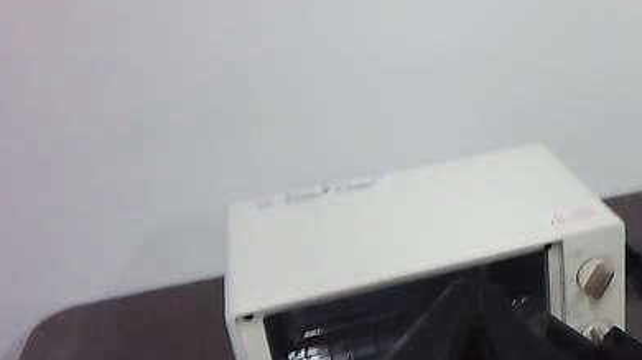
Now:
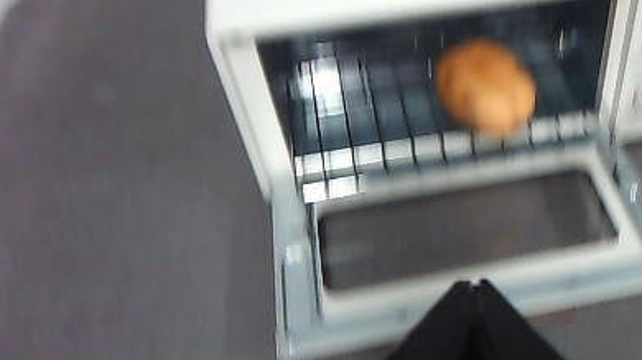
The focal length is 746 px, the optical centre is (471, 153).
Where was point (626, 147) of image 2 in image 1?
out of view
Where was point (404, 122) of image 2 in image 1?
out of view
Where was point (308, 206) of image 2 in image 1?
out of view
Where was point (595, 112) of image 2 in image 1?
hidden
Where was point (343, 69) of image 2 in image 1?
[332, 348]
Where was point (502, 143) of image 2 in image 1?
out of view
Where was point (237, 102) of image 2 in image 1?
out of view
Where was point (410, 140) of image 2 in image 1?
out of view
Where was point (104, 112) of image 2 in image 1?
out of view
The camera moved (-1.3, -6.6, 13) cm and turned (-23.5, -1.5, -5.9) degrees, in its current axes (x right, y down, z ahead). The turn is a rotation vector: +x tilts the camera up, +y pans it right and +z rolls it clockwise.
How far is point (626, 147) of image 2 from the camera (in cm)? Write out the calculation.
Same point in image 1: out of view, so can't triangulate
Estimated depth ≈ 68.0 cm
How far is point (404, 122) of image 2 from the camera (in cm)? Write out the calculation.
Same point in image 1: out of view, so can't triangulate
Estimated depth ≈ 65.0 cm
